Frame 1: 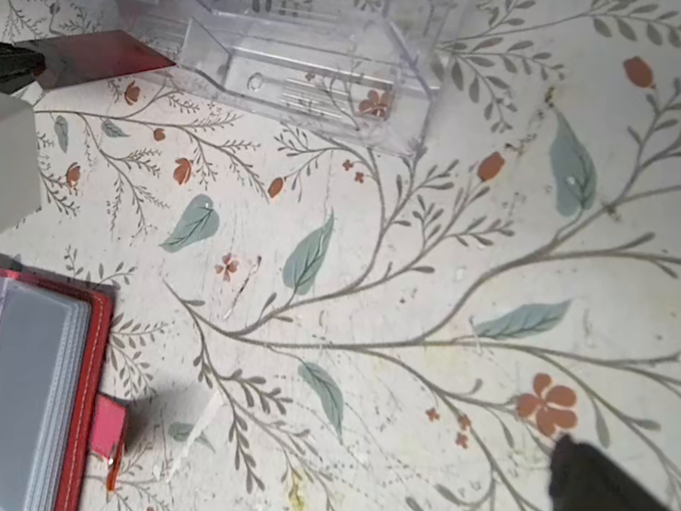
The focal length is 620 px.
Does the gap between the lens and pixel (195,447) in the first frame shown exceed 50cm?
no

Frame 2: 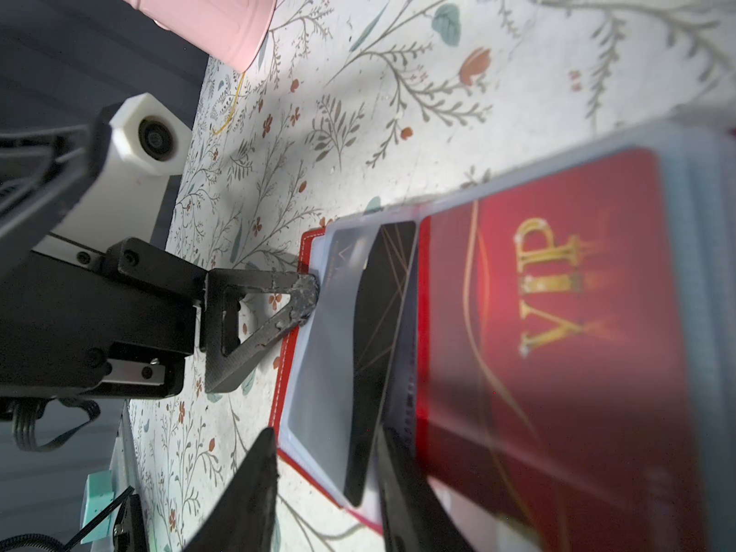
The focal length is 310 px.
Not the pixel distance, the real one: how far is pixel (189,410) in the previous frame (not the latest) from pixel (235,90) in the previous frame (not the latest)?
12.7cm

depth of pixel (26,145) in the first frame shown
14.0cm

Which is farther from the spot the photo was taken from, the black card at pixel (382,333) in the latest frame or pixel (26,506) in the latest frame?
pixel (26,506) in the latest frame

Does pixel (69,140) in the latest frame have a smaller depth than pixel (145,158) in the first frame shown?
yes

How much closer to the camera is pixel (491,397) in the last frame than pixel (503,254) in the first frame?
13.2cm

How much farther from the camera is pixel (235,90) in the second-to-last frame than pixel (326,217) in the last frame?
10.6cm

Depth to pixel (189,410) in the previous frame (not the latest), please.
26.3cm

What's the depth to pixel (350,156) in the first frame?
23.8cm

